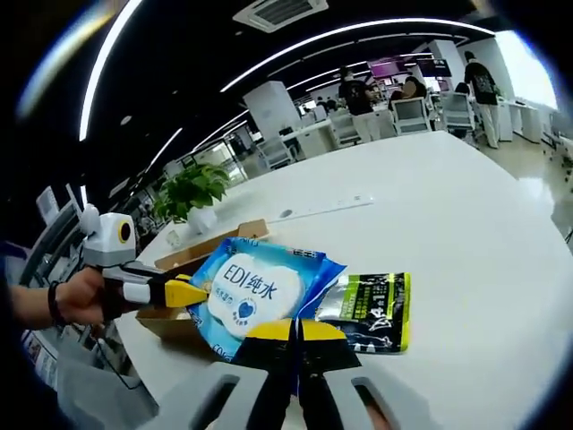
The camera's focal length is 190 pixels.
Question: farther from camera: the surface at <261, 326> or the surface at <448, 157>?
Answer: surface at <448, 157>

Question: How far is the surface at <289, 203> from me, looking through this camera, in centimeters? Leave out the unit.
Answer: 61.7

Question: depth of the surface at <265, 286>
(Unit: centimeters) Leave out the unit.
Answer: 14.5

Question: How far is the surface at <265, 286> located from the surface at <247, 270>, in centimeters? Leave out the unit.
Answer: 3.1

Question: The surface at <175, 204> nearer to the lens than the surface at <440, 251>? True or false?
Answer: False

